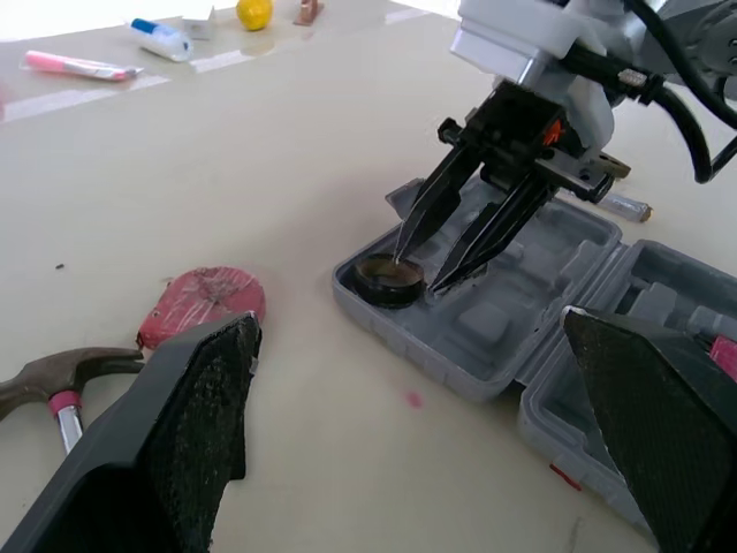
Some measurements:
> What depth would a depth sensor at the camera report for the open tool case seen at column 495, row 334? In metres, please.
0.247 m
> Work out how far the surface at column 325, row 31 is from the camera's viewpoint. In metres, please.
0.673 m
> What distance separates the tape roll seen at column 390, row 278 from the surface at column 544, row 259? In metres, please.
0.111 m
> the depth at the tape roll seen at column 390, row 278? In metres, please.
0.262 m
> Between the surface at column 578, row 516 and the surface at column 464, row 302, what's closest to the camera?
The surface at column 578, row 516
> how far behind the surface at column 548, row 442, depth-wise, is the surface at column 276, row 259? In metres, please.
0.088 m
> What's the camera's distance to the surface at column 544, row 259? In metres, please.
0.300 m
